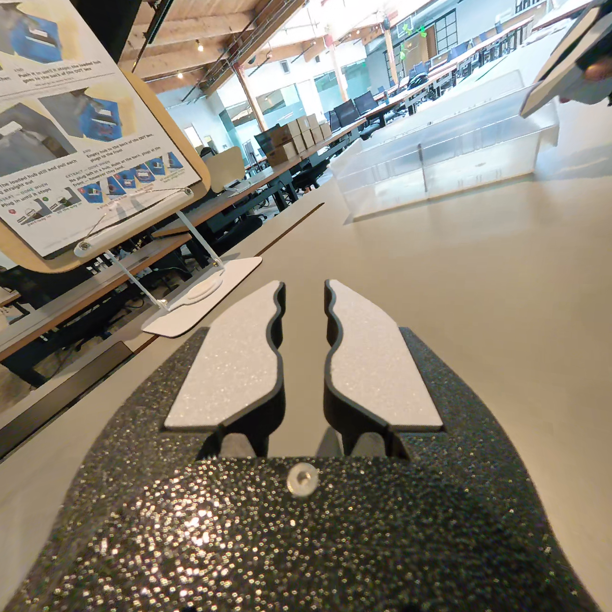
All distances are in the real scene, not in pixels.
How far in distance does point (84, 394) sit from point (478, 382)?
0.488 meters

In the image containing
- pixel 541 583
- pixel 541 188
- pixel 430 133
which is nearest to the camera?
pixel 541 583

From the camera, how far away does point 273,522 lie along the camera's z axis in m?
0.043

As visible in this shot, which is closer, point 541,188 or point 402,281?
point 402,281

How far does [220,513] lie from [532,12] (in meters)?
7.852

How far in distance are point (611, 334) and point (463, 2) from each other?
309.02 inches

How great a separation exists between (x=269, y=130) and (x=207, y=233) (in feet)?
5.252

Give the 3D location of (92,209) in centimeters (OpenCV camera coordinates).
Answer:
(-33.9, -15.3, 40.7)

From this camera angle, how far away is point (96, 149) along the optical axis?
415 mm

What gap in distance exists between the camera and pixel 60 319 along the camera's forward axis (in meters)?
1.246

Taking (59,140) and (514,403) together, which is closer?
(514,403)

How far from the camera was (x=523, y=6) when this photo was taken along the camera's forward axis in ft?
14.756

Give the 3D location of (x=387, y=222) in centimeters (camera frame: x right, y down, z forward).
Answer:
(12.9, -13.2, 41.0)

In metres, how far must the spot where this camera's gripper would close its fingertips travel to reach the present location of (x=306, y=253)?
0.312

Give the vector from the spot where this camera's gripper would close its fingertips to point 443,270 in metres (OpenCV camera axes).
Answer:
(0.143, -0.025, 0.122)

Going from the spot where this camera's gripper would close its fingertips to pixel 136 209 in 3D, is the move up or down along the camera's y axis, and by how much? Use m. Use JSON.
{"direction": "up", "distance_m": 0.155}

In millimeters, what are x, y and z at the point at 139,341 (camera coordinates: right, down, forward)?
(-284, 61, 438)

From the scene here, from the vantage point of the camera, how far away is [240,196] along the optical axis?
1.819 metres

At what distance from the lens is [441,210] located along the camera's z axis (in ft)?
1.218

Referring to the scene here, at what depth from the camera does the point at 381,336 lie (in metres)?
0.089

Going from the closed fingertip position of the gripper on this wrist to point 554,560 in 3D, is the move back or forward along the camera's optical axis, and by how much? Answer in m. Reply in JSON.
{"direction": "back", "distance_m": 0.100}

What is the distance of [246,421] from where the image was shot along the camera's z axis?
66 millimetres

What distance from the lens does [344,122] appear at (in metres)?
4.862

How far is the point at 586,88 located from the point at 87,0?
4557 mm

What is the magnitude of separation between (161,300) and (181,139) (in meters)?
0.313

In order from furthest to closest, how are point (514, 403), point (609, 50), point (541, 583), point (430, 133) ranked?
point (430, 133), point (609, 50), point (514, 403), point (541, 583)

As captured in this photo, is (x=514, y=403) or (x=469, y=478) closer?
(x=469, y=478)
